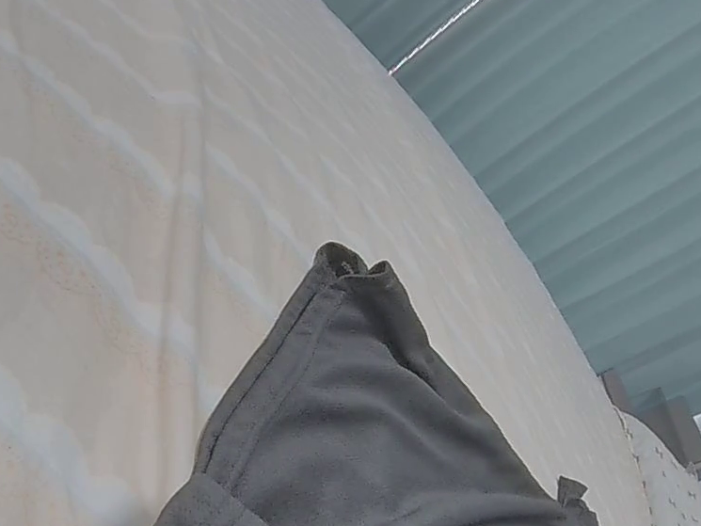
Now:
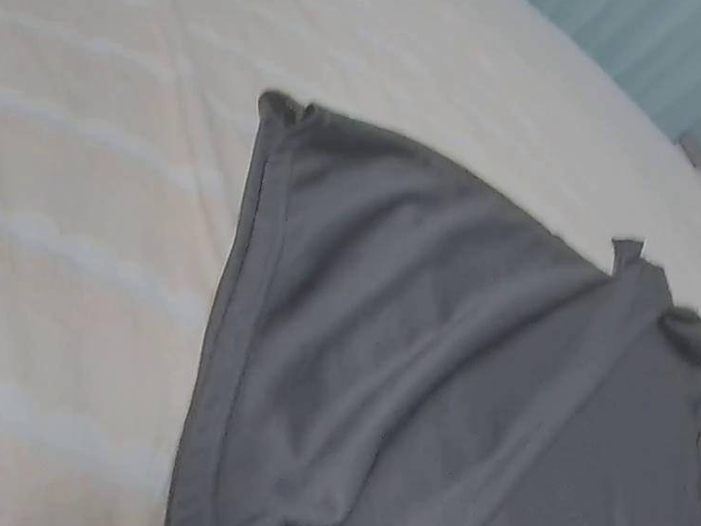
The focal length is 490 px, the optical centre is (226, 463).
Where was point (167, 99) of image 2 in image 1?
[159, 216]
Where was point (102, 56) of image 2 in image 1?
[103, 139]
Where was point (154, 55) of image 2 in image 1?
[161, 161]
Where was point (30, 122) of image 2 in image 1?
out of view
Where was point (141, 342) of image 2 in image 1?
out of view
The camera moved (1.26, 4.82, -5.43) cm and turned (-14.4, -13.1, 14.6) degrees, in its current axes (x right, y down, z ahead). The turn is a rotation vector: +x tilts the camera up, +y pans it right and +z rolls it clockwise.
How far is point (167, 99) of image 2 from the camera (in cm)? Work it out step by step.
Match in image 1: (159, 216)
Lens distortion: too large to triangulate
Depth ~ 24.1 cm
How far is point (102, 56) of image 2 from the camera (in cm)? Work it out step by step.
Match in image 1: (103, 139)
Lens distortion: too large to triangulate
Depth ~ 23.5 cm
